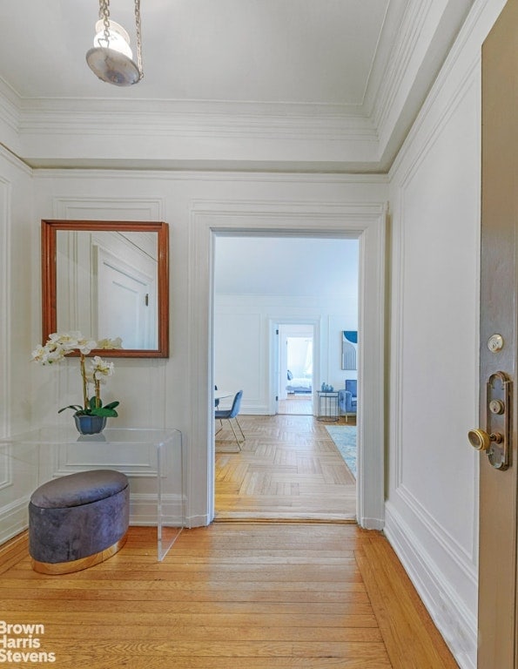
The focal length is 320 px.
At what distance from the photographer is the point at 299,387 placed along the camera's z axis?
1132 centimetres

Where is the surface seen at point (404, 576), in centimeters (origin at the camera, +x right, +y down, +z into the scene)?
(77, 129, 169)

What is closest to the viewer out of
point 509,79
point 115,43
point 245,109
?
point 509,79

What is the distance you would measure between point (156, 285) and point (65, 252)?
66 centimetres

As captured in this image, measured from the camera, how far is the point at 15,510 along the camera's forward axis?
2068mm

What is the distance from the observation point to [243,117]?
2027 mm

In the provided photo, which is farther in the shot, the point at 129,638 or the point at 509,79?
the point at 129,638

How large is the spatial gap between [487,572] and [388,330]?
1.45 meters

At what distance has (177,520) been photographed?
2148 millimetres

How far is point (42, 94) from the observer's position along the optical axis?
6.40 ft

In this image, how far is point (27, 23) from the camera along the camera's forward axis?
1.51 metres

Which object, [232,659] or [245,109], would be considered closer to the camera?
[232,659]

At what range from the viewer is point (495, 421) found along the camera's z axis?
90 cm

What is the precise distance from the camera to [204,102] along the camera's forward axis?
1.97 m

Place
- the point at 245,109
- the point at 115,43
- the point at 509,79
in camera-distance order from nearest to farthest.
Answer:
the point at 509,79 < the point at 115,43 < the point at 245,109

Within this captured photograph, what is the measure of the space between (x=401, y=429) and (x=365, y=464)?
394 millimetres

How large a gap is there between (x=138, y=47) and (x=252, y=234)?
115cm

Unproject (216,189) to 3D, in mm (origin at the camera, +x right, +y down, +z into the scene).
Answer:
(-294, -999, 2191)

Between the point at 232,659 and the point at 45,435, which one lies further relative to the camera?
the point at 45,435

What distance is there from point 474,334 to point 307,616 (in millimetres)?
1426

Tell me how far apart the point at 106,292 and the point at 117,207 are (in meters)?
0.59

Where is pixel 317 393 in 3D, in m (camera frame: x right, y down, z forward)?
(1.16, 1.17, 6.31)

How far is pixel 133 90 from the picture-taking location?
189 cm
